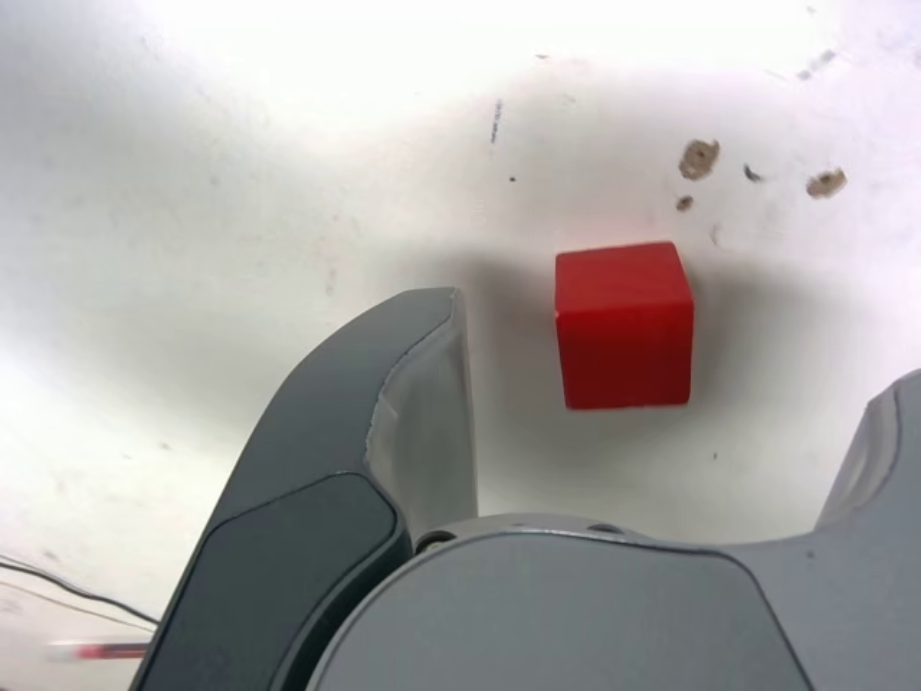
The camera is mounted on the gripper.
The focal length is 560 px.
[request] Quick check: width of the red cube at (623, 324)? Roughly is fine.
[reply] 4 cm
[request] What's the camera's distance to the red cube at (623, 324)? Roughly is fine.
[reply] 17 cm
